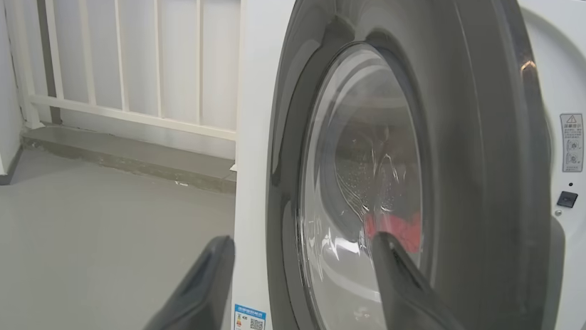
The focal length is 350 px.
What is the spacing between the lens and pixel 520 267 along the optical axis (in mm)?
104

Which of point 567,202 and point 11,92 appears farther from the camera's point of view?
point 11,92

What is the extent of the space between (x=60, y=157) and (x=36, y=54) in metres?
0.504

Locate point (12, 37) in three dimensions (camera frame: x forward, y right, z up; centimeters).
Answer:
(171.5, -129.8, 58.8)

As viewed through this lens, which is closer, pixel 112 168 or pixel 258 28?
pixel 258 28

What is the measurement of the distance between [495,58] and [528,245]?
65 millimetres

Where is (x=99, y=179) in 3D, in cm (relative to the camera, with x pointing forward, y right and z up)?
(162.8, -87.9, -7.0)

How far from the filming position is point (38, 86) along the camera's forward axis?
72.81 inches

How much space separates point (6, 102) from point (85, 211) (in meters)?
0.714

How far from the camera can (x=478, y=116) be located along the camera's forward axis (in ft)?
0.402

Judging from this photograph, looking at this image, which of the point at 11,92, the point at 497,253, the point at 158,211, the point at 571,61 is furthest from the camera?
the point at 11,92

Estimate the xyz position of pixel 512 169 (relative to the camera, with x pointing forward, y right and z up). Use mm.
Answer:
(109, 72, -1)

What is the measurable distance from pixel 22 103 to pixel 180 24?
1.000 meters

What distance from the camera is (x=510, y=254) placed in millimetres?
106

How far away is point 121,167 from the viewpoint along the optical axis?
1729 millimetres

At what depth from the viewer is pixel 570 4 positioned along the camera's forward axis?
40.8 centimetres

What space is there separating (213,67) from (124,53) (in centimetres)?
43.0

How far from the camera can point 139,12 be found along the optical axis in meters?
1.554

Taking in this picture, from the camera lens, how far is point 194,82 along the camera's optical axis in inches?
62.37

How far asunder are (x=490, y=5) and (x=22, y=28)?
215.5cm

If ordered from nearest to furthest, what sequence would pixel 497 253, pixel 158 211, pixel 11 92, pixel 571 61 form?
pixel 497 253
pixel 571 61
pixel 158 211
pixel 11 92

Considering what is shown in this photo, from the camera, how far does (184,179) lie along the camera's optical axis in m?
1.629

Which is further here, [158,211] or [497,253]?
[158,211]
